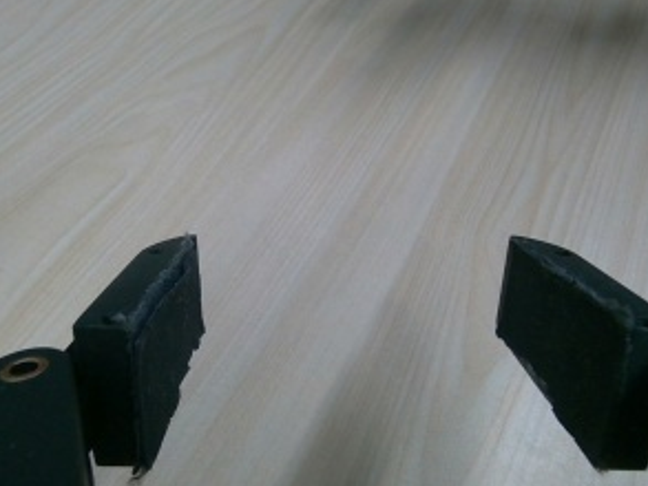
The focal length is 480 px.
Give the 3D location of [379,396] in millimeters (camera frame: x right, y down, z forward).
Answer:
(17, 49, 154)

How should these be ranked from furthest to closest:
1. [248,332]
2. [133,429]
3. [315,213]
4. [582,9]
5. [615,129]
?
[582,9], [615,129], [315,213], [248,332], [133,429]

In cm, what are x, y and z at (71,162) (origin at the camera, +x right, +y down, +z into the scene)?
(-11.2, -3.6, 20.9)

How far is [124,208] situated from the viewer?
0.195m

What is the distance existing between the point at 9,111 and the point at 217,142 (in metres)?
0.107

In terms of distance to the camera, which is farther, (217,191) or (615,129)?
(615,129)

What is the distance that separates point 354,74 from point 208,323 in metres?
0.151

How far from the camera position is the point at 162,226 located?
19.0cm

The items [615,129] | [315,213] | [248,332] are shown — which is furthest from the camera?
[615,129]

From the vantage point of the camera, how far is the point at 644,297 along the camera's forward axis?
0.578 ft

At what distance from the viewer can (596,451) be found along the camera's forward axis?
0.247 ft

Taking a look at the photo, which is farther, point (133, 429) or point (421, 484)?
point (421, 484)

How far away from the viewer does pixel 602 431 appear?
0.243ft

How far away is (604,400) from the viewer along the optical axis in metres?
0.074

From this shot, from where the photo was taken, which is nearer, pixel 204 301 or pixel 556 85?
pixel 204 301

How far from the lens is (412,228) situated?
192 millimetres

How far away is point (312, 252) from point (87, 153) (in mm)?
115

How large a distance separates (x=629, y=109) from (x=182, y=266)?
23.7 cm

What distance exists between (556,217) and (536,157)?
3.4cm

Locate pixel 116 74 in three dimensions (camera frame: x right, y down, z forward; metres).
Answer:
(-0.108, -0.088, 0.244)

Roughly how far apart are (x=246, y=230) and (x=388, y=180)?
6.4cm

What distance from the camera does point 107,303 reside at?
0.072 metres

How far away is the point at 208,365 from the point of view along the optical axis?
0.158 metres
